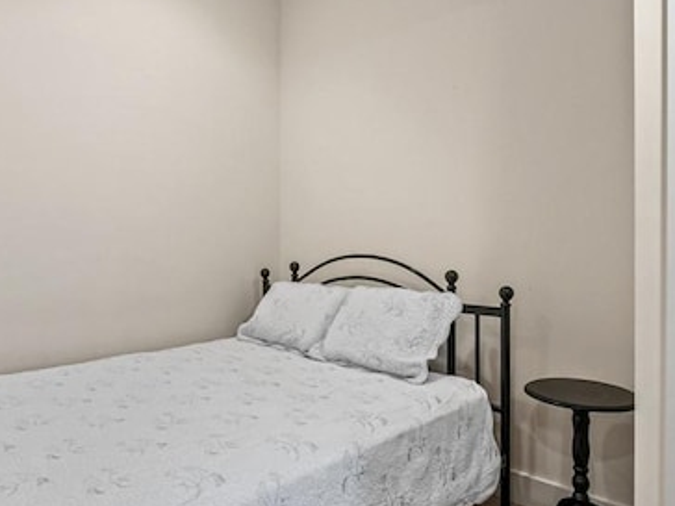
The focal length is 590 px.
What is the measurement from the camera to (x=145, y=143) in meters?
2.99

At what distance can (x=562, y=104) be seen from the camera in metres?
2.55

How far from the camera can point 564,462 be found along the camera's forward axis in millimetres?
2606

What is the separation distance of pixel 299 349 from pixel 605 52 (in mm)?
1836

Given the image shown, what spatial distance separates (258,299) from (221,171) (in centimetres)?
81

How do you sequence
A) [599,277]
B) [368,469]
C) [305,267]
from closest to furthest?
1. [368,469]
2. [599,277]
3. [305,267]

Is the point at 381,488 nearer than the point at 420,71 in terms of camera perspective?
Yes

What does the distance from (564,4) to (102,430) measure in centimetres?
242

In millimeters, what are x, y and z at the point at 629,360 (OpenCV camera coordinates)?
(1149, 420, 2403)

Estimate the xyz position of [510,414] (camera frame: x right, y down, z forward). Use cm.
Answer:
(78, 72, 274)

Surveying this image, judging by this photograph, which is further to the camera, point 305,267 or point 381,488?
point 305,267

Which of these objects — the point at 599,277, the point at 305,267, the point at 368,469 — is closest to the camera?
the point at 368,469

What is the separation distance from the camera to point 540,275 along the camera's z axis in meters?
2.65

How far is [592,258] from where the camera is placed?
2.50 meters

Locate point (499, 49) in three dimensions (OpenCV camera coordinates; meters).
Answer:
(0.74, -0.94, 2.71)

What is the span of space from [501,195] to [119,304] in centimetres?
191

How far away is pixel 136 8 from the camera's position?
292 cm

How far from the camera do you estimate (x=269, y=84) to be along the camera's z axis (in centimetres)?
362

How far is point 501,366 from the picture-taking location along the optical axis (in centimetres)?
264

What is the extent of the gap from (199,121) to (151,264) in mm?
830

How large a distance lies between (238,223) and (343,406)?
5.41 ft

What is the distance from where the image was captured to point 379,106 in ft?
10.4

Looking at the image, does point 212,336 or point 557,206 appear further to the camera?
point 212,336
